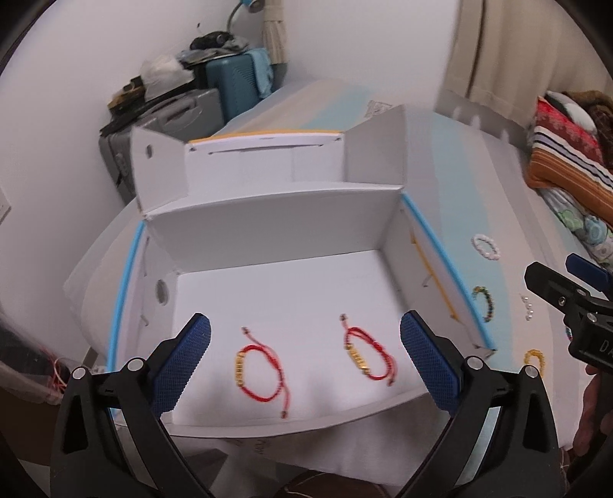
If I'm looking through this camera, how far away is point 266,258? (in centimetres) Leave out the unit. 34.3
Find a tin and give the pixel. not in view
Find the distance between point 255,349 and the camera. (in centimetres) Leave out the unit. 26.7
